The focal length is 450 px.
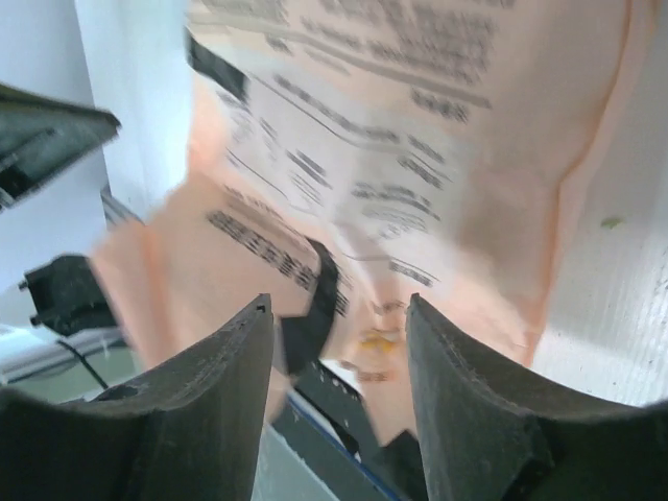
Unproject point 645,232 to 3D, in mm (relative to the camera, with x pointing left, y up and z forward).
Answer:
(-113, 7, 159)

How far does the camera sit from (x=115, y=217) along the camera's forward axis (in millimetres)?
776

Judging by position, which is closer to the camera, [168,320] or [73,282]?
[168,320]

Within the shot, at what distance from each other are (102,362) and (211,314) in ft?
2.587

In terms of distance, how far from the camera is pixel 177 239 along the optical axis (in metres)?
0.283

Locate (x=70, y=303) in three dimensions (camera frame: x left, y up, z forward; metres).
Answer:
(0.293, -0.059, 0.504)

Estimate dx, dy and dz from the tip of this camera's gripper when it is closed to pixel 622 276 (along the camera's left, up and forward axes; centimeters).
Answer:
(-10.9, 0.7, 2.0)

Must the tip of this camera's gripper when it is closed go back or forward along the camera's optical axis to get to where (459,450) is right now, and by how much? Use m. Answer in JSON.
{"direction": "back", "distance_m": 0.069}

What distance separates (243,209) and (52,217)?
0.659 metres

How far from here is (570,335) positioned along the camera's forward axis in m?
0.192

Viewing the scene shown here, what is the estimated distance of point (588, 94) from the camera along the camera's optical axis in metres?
0.152

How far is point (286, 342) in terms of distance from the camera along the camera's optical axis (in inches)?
8.95

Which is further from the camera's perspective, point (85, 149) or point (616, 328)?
point (85, 149)

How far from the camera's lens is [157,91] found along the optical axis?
1.612 feet

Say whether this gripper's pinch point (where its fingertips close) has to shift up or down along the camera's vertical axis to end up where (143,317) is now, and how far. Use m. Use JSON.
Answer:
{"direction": "down", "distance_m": 0.022}

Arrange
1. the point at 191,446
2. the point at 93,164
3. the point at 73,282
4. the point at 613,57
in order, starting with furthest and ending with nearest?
the point at 93,164, the point at 73,282, the point at 613,57, the point at 191,446

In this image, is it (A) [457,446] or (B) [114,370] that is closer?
(A) [457,446]

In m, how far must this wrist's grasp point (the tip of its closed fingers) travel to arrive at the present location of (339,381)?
0.212

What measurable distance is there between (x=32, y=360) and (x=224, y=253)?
2.382 feet

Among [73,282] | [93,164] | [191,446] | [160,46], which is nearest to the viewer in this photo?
[191,446]

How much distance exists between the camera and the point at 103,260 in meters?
0.276

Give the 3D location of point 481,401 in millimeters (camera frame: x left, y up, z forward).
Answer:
(-23, -23, 69)

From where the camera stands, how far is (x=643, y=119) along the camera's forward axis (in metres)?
0.151

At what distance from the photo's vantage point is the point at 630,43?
0.147m

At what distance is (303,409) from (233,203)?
0.211 m

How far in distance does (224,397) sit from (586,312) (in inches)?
6.30

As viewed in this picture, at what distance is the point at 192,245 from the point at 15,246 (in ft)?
2.151
